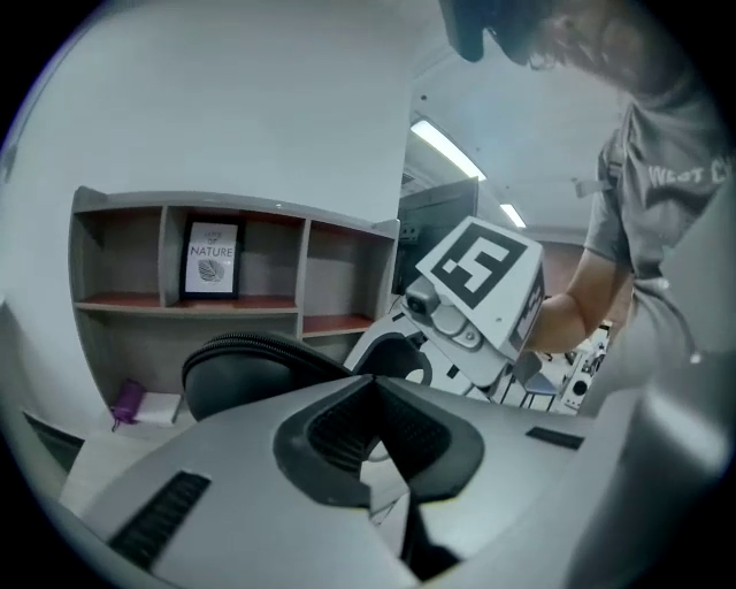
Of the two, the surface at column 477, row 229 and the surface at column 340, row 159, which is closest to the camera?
The surface at column 477, row 229, by the look of it.

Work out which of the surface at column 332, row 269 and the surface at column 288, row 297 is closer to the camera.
the surface at column 288, row 297

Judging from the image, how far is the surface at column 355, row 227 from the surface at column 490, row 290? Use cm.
Close to 38.9 cm.

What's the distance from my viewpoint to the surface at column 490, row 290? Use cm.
Estimated at 9.2 cm.

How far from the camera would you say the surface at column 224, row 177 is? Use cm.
That's 32.5 cm.

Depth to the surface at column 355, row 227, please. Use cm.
Roughly 42.5 cm from the viewpoint.

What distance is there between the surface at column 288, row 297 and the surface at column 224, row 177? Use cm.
I get 37.9 cm.

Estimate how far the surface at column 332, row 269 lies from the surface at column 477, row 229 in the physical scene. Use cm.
roughly 48.0 cm

